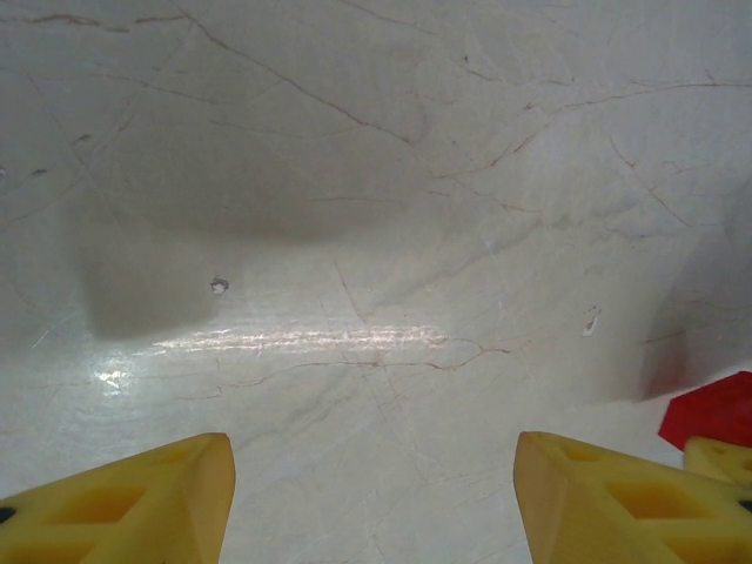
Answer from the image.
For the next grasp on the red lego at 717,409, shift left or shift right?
right
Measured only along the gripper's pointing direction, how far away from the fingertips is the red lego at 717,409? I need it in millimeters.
75
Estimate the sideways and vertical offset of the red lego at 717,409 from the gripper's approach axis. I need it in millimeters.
right 140 / down 54
